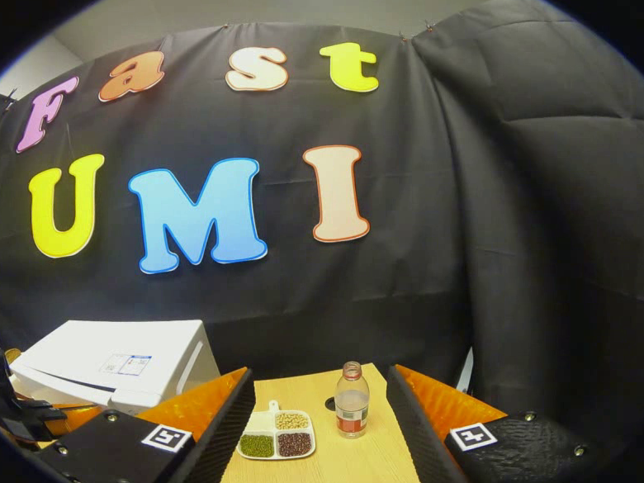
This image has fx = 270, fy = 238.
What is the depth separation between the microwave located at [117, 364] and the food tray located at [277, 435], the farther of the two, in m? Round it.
0.08 m
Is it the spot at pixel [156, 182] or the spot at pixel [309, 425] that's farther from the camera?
the spot at pixel [156, 182]
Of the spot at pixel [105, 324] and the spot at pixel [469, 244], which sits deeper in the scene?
the spot at pixel [469, 244]
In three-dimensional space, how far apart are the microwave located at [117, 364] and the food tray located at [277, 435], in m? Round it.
0.30 m
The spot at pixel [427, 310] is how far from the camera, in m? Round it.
0.63 m
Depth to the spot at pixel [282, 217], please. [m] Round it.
0.60 m
